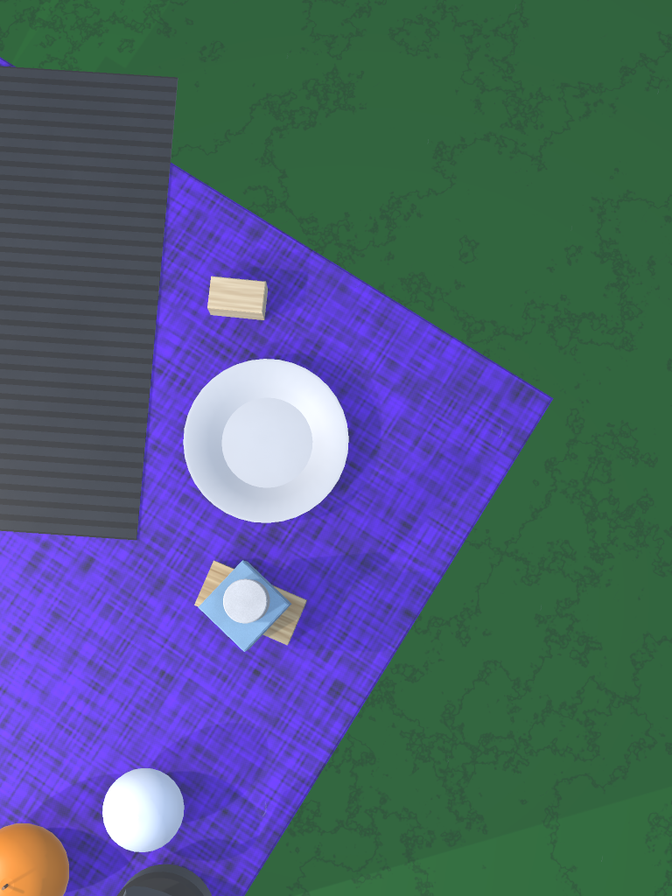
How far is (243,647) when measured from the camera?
939mm

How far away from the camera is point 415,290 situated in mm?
1924

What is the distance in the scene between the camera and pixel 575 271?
6.321ft

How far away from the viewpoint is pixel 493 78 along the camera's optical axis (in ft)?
6.456

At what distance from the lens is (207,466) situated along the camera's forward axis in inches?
40.38

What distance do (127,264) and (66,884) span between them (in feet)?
1.753

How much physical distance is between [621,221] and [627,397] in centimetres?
29.5

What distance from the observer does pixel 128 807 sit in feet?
3.085

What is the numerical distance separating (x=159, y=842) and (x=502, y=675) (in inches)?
38.87

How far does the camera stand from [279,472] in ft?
3.391

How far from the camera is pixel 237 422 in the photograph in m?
1.039

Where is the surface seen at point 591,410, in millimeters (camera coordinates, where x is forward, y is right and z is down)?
(1899, 414, -60)

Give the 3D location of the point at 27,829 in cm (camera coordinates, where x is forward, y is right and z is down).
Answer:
(95.7, -25.2, 31.2)

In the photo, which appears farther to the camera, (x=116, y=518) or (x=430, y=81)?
(x=430, y=81)

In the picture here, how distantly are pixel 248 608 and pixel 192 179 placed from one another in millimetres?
409

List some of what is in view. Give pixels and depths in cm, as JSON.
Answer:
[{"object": "cylinder", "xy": [246, 600], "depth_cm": 90.8}, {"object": "block", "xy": [237, 297], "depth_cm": 102.8}]

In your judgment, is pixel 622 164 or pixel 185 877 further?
pixel 622 164

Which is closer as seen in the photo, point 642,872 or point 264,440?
point 264,440
